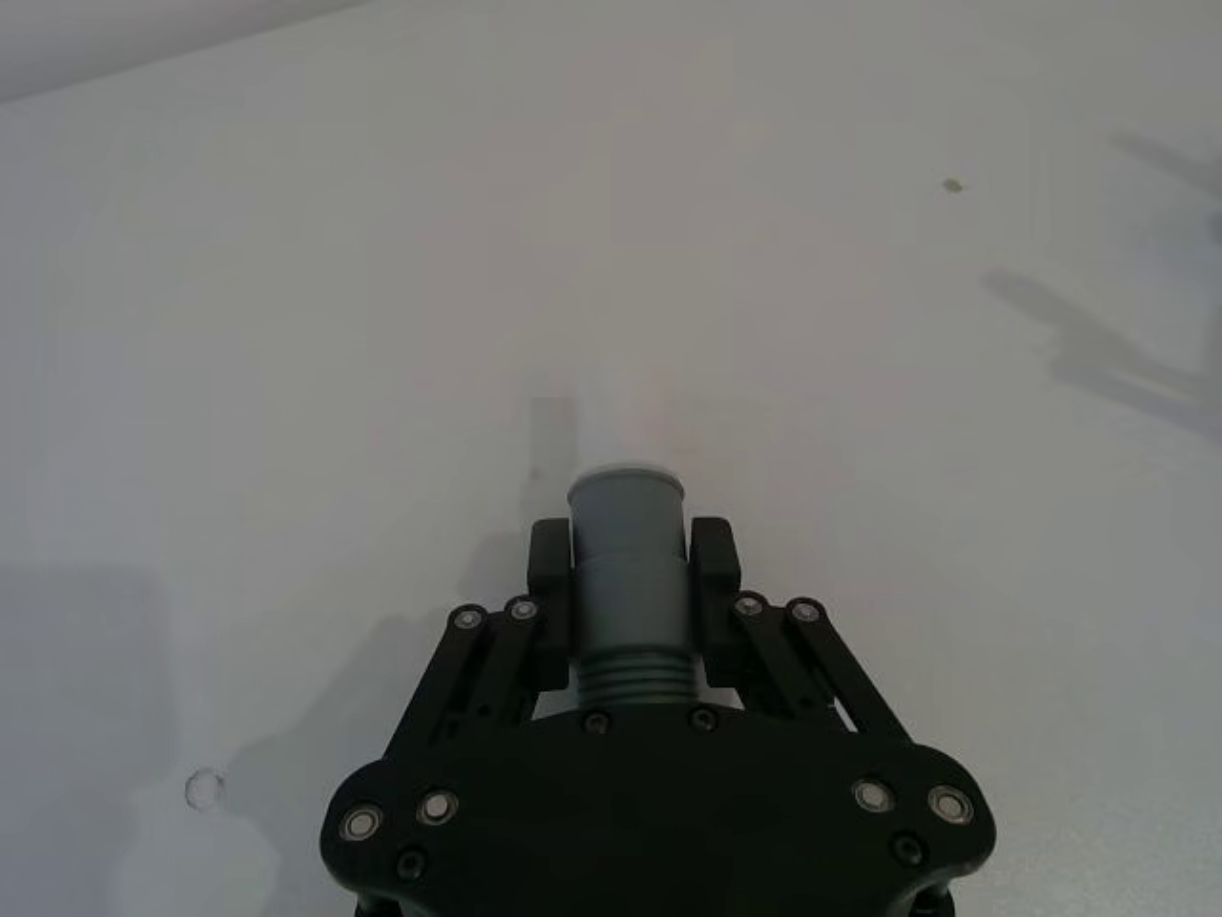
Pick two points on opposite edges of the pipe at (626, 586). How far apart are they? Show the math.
Real span: about 2.3 cm
Edge pixels: (577, 590), (688, 581)
Span in pixels = sqrt((688 - 577)^2 + (590 - 581)^2) = 111 px
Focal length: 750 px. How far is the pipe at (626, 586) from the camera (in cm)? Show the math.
Depth = focal length * real span / span in pixels = 750 * 2.3 / 111 = 15.5 cm
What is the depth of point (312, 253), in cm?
20.8
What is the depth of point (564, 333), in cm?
20.3
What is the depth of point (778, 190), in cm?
24.0
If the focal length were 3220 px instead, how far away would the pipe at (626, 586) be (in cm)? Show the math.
Depth = focal length * real span / span in pixels = 3220 * 2.3 / 111 = 66.7 cm
